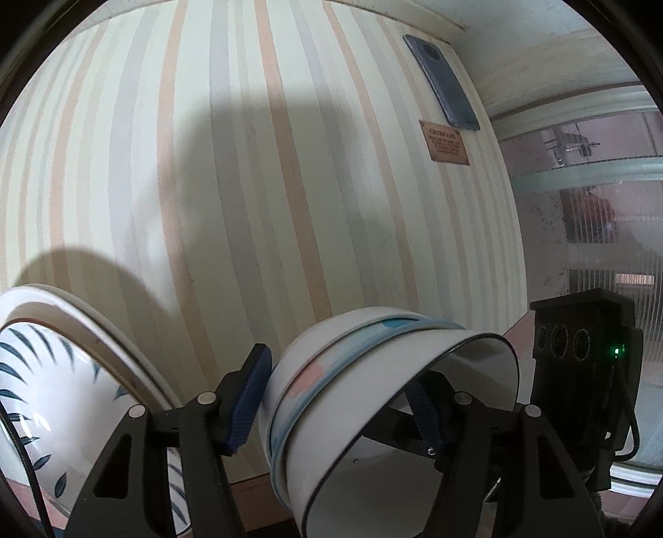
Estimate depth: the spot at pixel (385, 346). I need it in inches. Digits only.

3.2

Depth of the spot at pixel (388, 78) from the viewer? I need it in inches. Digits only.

7.8

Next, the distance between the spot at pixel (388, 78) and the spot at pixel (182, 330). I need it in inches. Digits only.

11.4

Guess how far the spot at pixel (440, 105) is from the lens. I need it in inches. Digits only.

9.1

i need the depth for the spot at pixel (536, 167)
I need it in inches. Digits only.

13.0

